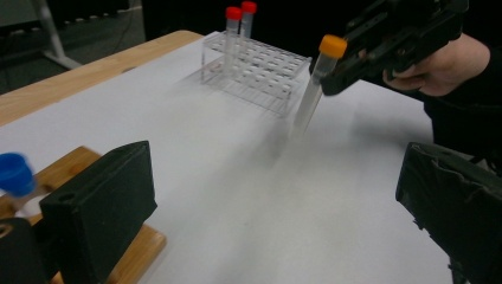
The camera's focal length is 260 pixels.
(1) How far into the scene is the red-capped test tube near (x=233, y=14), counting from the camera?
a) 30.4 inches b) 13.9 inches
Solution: b
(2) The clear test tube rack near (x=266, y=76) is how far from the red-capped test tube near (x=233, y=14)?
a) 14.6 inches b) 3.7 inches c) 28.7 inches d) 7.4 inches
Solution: b
